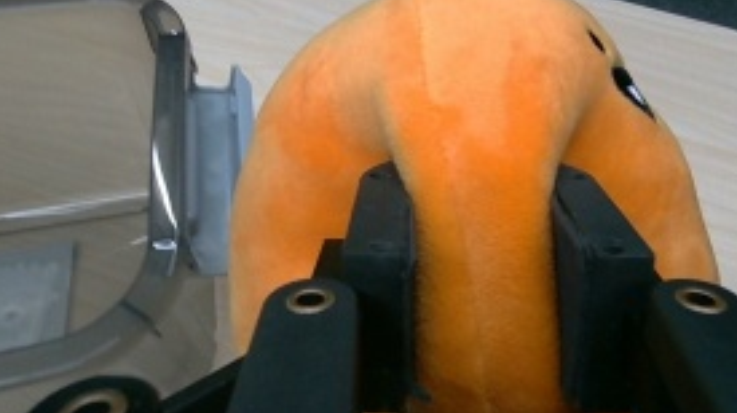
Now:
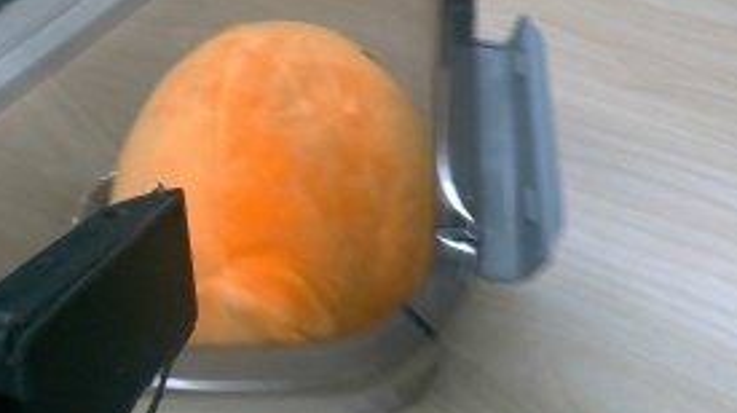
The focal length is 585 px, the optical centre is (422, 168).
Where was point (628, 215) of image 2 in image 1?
hidden
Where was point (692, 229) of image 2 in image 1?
hidden
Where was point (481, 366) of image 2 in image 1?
hidden
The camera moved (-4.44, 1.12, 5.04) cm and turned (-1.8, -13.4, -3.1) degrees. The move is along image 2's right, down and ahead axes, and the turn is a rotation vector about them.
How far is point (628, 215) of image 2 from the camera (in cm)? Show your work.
In image 1: hidden, so can't triangulate
Depth: about 27.5 cm
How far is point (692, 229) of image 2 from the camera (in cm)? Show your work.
In image 1: hidden, so can't triangulate
Depth: about 26.8 cm
